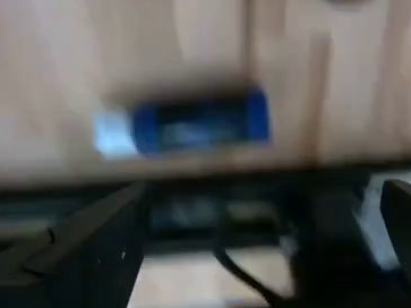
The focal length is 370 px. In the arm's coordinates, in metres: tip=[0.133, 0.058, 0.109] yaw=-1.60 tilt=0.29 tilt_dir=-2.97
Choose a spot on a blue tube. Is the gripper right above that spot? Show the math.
Blue tube: at (185, 125)
Spot straight below the gripper: (249, 42)
Error right in the image ≈ -0.037 m
Error up in the image ≈ -0.035 m
Image right, in the arm's axes = (cos(yaw), sin(yaw)) = (cos(-1.60), sin(-1.60)) = (-0.029, -1.000)
Image up, in the arm's axes = (-sin(yaw), cos(yaw)) = (1.000, -0.029)
Move = error right × image right + error up × image up = -0.037 × (-0.029, -1.000) + (-0.035) × (1.000, -0.029) = (-0.034, 0.038) m
Target = tip + move = (0.133, 0.058) + (-0.034, 0.038) = (0.099, 0.096) m
Distance to move = √((-0.034)² + 0.038²) = 0.051 m
Lined up (within 0.02 m)? 0.051 ≥ 0.02, so no
